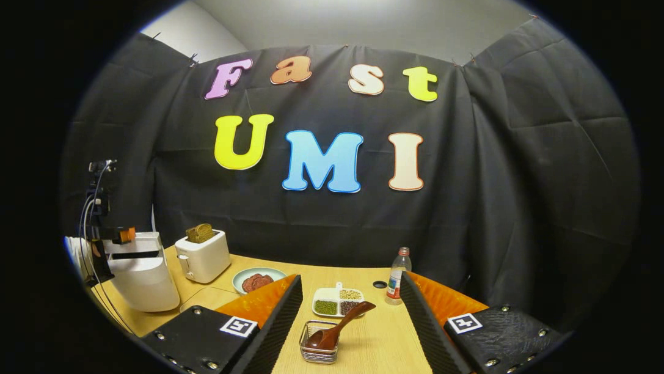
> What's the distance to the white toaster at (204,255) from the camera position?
52.2 centimeters
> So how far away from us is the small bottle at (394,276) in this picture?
47.4 centimeters
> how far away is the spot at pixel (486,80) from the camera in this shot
63.0 centimeters
